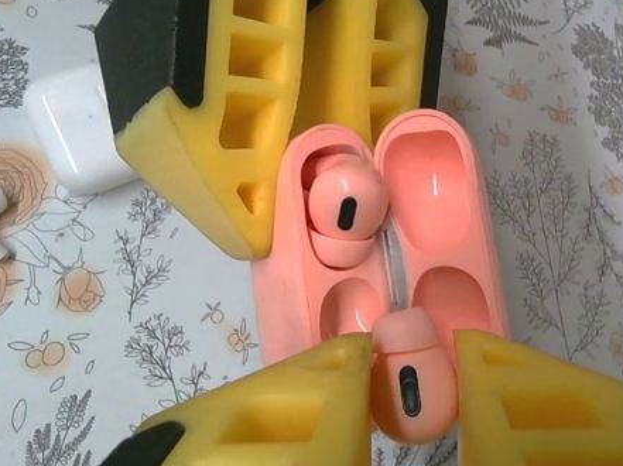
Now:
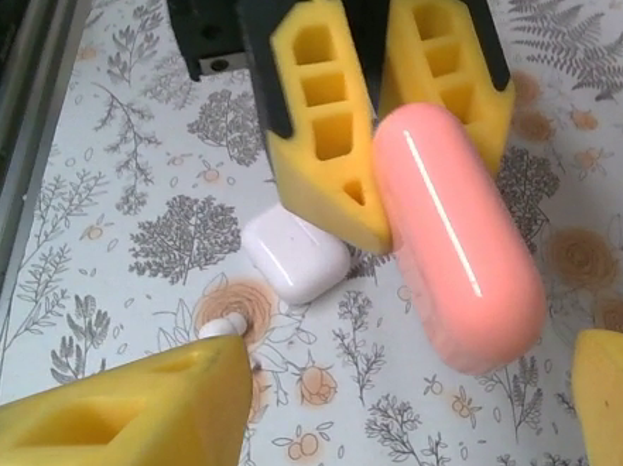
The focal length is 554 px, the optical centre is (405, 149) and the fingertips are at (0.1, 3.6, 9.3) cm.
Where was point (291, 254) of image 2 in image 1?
[85, 135]
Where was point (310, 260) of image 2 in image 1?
[107, 147]
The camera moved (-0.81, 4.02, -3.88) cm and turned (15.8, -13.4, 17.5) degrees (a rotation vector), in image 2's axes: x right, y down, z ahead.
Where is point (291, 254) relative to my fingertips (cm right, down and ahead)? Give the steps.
Match in image 1: (85, 135)
Lens distortion: small
Corrected for the turn = (85, 135) rotated by (-15.8, 13.4, -17.5) degrees = (259, 358)
Shift in y = 358 - 254 = 104 px
Pixels from centre = 358 - 149 = 209 px
Depth = (focal length · move down - pixels from centre · move ahead) / shift = (554 · 4.02 - 209 · (-3.88)) / 104 = (2227.08 - (-810.92)) / 104 = 3038 / 104 = 29.2 cm
Right of the camera = (x - centre x) · depth / focal length = (291 - 405) · 29.2 / 554 = -6.0 cm
Down from the camera = (y - centre y) · depth / focal length = (254 - 149) · 29.2 / 554 = 5.5 cm
Offset = (right, down, depth) - fingertips = (-6.0, 5.5, 29.2) - (0.1, 3.6, 9.3) = (-6.1, 1.9, 19.9) cm
If I closed now, would that point be between the fingertips? no
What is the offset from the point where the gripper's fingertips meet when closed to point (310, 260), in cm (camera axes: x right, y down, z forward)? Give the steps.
Match in image 1: (107, 147)
Lens distortion: small
Corrected for the turn = (107, 147) rotated by (-15.8, 13.4, -17.5) degrees = (280, 364)
Shift in y = 364 - 260 = 104 px
Pixels from centre = 364 - 149 = 215 px
Depth = (focal length · move down - pixels from centre · move ahead) / shift = (554 · 4.02 - 215 · (-3.88)) / 104 = (2227.08 - (-834.2)) / 104 = 3061.28 / 104 = 29.4 cm
Right of the camera = (x - centre x) · depth / focal length = (310 - 405) · 29.4 / 554 = -5.0 cm
Down from the camera = (y - centre y) · depth / focal length = (260 - 149) · 29.4 / 554 = 5.9 cm
Offset = (right, down, depth) - fingertips = (-5.0, 5.9, 29.4) - (0.1, 3.6, 9.3) = (-5.1, 2.3, 20.1) cm
If I closed now, would that point be between the fingertips? no
